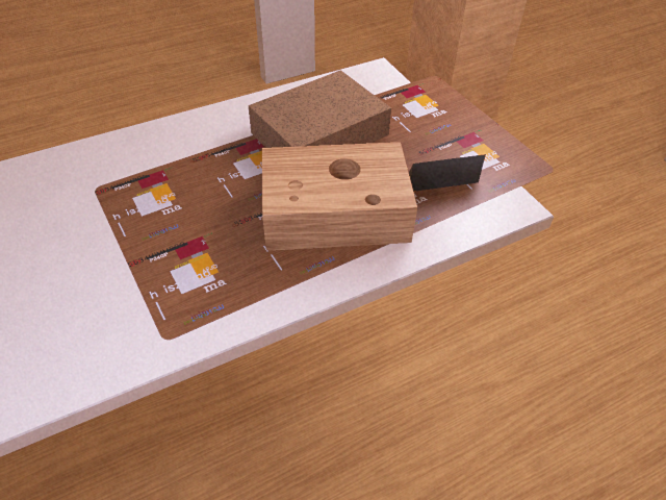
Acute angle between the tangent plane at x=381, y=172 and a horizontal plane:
0 deg
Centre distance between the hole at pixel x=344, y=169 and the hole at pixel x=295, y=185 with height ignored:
8.2cm
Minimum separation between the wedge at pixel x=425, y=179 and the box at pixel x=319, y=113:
11.1cm
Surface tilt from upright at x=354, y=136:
0 deg
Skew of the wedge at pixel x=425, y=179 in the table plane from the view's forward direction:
77 deg
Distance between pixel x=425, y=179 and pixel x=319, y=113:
21.7cm
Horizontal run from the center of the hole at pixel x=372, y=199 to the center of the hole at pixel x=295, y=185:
11.6cm
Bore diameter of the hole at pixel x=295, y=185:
2.2cm
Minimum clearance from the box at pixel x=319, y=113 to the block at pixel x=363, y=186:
1.0cm
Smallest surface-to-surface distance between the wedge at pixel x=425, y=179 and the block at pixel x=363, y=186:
1.2cm
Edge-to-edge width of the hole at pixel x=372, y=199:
2.3cm
